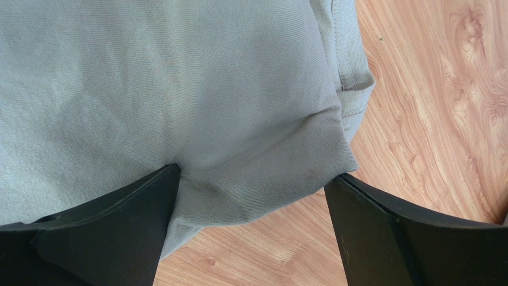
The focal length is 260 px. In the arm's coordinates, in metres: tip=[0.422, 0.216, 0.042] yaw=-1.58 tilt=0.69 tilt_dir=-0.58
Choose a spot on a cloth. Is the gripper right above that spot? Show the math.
Cloth: at (217, 86)
Where the gripper would land: (249, 171)
Error right in the image: about -0.013 m
Error up in the image: about 0.048 m
Image right, in the arm's axes = (cos(yaw), sin(yaw)) = (cos(-1.58), sin(-1.58)) = (-0.009, -1.000)
Image up, in the arm's axes = (-sin(yaw), cos(yaw)) = (1.000, -0.009)
Move = error right * image right + error up * image up = -0.013 * (-0.009, -1.000) + 0.048 * (1.000, -0.009) = (0.048, 0.013) m
Goal = tip + move = (0.422, 0.216) + (0.048, 0.013) = (0.470, 0.229) m
Distance to move = sqrt(0.048^2 + 0.013^2) = 0.050 m
Lined up (within 0.02 m)? 0.050 >= 0.02, so no
